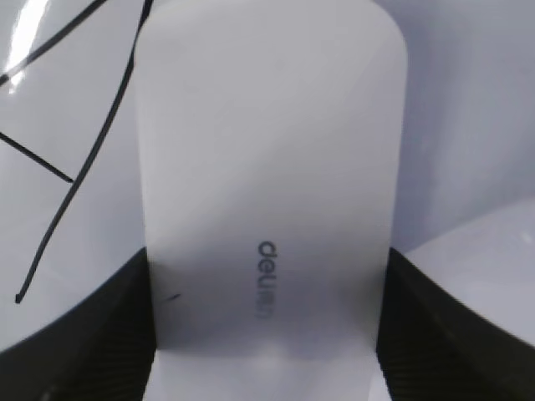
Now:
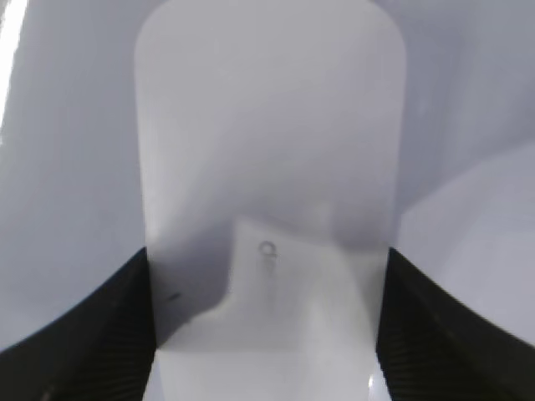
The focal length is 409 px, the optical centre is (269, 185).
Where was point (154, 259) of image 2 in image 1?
on the gripper
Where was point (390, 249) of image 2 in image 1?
on the gripper
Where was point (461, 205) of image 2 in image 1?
out of view
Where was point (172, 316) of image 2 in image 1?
moved
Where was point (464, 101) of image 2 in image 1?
out of view
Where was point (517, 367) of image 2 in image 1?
on the gripper
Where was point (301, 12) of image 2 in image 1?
out of view
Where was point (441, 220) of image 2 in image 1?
out of view
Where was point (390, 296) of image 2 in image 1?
on the gripper
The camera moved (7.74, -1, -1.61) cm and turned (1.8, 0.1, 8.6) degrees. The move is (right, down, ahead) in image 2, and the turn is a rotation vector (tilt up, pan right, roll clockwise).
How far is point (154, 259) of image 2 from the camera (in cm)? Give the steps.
Same point in image 1: it moves with the camera, so can't triangulate
Estimated depth: about 10.4 cm
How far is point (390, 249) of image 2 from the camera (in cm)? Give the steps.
Same point in image 1: it moves with the camera, so can't triangulate
Estimated depth: about 11.3 cm
